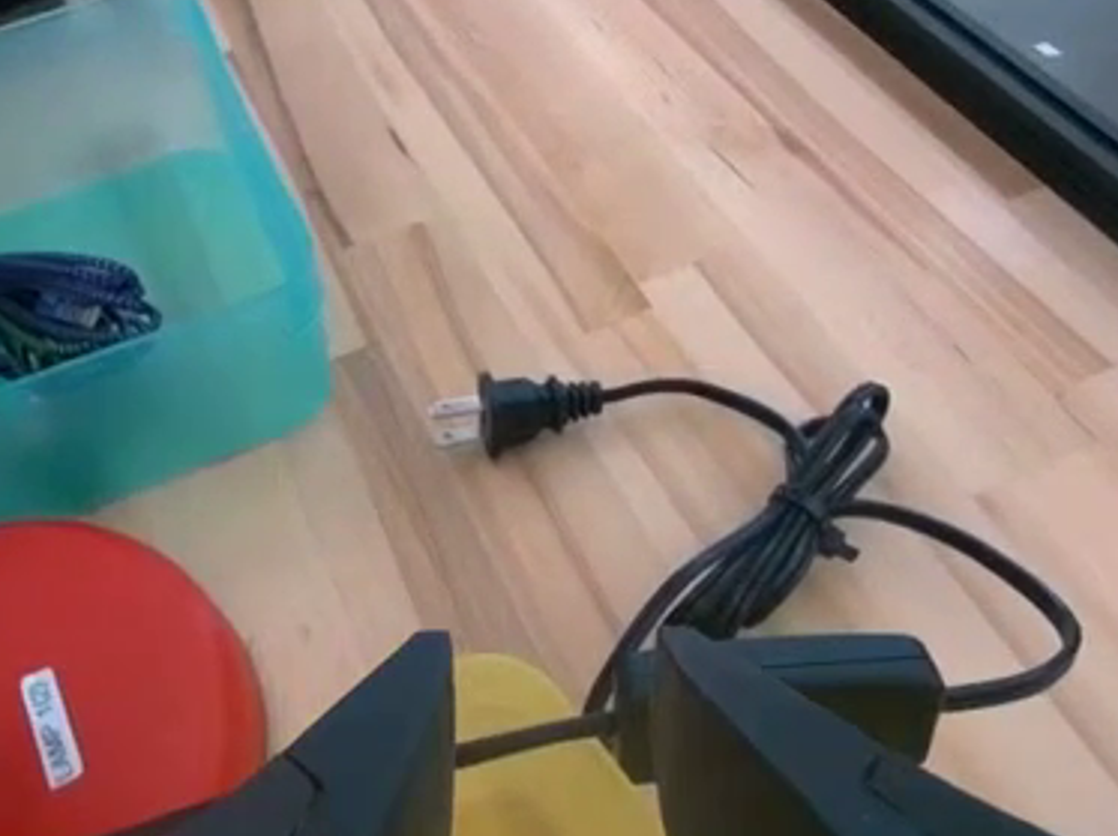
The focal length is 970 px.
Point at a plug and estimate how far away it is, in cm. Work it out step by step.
Position in the image: (517, 409)
Edges: (436, 436), (572, 381)
Apparent span = √((572 − 436)² + (436 − 381)²) = 147 px
Real span ≈ 4.8 cm
Depth = focal length × real span / apparent span = 970 × 4.8 / 147 = 31.7 cm
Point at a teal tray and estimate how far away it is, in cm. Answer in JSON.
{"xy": [64, 133], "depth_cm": 39.8}
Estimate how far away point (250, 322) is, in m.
0.278
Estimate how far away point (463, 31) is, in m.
0.440
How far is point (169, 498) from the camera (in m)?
0.314
